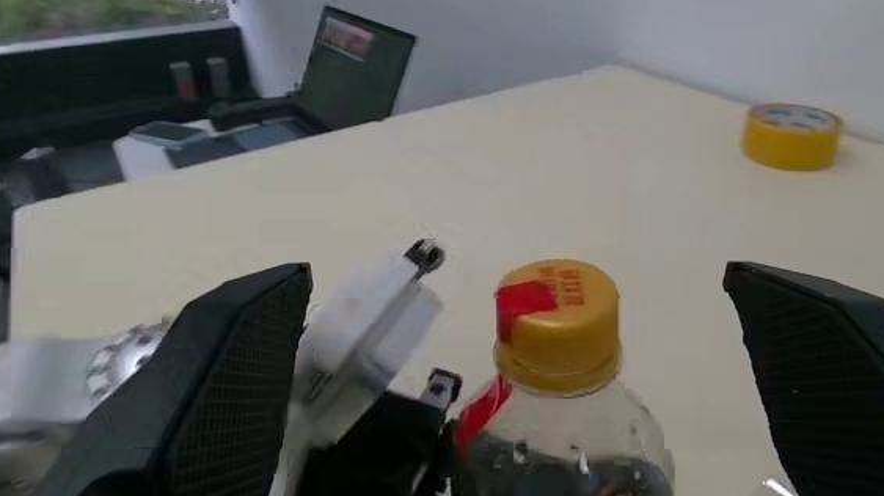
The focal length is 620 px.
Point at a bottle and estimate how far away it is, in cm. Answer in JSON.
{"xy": [562, 477], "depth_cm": 14.9}
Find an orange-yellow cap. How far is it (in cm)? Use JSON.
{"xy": [559, 316], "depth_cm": 13.7}
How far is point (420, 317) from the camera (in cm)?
18.3
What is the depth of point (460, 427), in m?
0.170
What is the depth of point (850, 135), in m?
0.632
